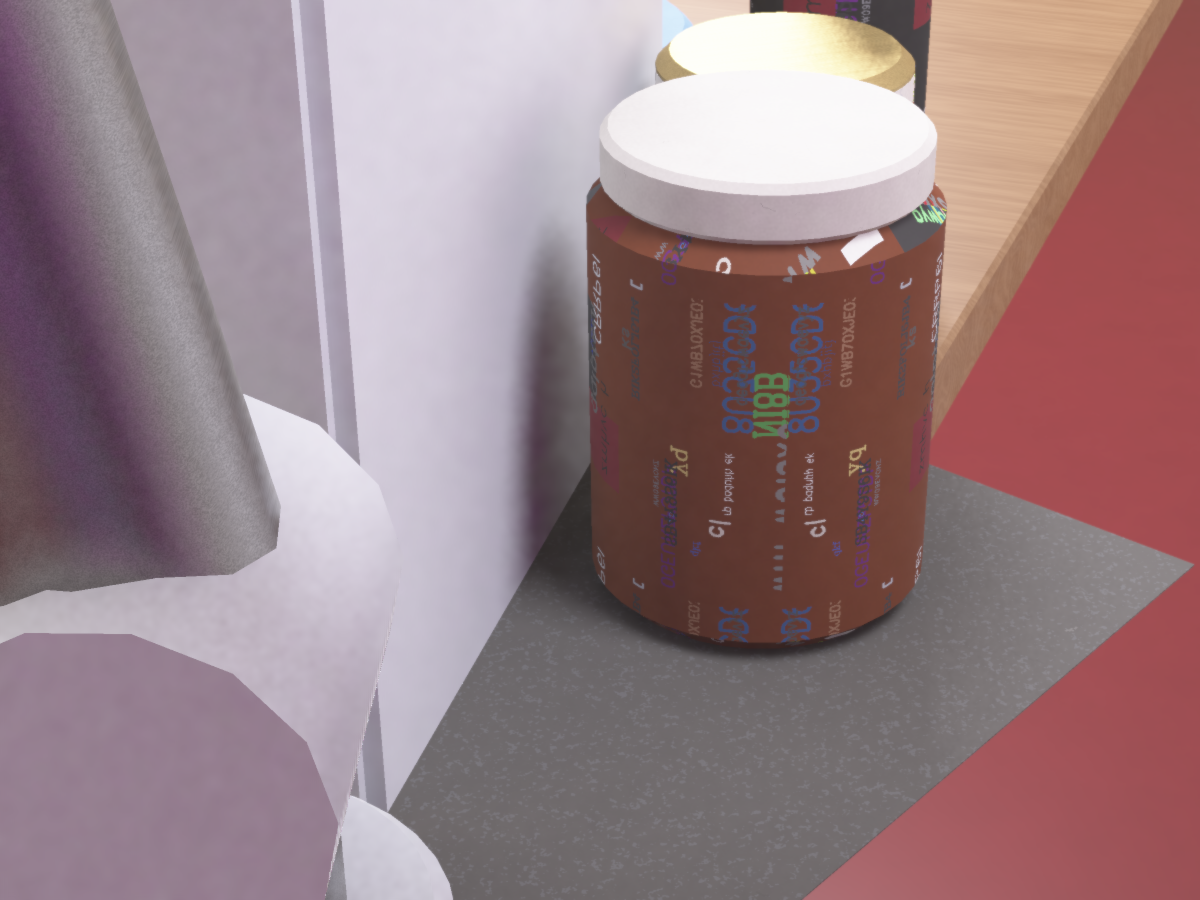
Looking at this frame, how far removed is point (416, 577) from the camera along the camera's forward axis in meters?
0.49

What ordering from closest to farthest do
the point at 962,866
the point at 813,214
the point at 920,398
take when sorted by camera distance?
the point at 813,214, the point at 920,398, the point at 962,866

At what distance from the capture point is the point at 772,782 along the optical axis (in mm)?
494

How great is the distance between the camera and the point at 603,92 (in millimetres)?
590

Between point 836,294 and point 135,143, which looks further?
point 836,294

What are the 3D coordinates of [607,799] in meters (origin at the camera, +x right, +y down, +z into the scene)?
(0.002, 0.080, 0.489)

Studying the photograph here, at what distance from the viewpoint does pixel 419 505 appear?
0.48 m

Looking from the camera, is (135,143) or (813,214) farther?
(813,214)

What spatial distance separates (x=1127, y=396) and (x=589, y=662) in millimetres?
1971

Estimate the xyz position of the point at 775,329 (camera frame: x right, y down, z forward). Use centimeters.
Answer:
(4.0, -2.8, 49.1)

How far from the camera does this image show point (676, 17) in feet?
2.88

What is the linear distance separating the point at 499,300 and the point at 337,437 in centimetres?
9.2

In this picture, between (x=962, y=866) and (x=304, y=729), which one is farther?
(x=962, y=866)

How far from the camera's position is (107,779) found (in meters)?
0.34

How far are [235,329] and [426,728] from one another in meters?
0.12

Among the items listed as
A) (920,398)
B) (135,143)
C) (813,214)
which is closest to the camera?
(135,143)

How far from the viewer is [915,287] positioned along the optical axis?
0.50 meters

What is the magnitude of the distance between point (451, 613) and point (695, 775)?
0.231ft

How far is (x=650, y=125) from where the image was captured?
0.51 metres

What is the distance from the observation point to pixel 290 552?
0.36 metres

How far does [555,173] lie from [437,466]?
102 mm

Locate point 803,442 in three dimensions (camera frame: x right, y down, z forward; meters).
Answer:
(0.048, -0.002, 0.506)
